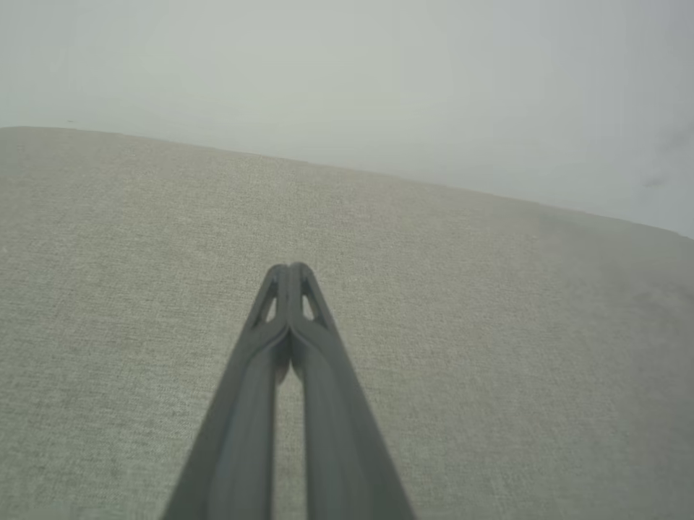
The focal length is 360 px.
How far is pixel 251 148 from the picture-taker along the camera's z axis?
2.069 ft

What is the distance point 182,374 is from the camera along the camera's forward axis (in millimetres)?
189

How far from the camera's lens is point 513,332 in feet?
0.934

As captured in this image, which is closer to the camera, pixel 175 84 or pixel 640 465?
pixel 640 465

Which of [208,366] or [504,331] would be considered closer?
[208,366]

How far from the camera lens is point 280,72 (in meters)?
0.559

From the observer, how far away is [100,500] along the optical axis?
0.142 metres

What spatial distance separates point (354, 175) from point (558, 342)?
28.5cm

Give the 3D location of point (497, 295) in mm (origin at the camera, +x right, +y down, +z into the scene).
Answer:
(124, 29, 314)

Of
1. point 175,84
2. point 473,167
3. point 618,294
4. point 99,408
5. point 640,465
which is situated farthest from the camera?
point 473,167

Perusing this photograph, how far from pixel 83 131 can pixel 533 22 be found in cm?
67.1

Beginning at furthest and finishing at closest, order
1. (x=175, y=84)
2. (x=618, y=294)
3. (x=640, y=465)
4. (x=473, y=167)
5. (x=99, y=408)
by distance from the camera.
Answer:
(x=473, y=167) → (x=175, y=84) → (x=618, y=294) → (x=640, y=465) → (x=99, y=408)

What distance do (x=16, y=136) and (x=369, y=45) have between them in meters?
0.501

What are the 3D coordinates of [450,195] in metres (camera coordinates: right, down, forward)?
(0.129, -0.083, 0.466)

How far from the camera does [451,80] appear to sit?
1.967 feet

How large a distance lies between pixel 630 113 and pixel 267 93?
2.126ft

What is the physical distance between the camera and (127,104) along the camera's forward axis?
0.562 m

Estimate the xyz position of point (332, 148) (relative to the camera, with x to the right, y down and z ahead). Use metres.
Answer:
(-0.027, -0.207, 0.649)

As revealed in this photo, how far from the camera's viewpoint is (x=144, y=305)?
214 mm

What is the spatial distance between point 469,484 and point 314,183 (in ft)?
1.031

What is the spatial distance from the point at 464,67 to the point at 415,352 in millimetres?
531

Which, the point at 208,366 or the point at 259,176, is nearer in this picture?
the point at 208,366

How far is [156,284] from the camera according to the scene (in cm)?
22.9
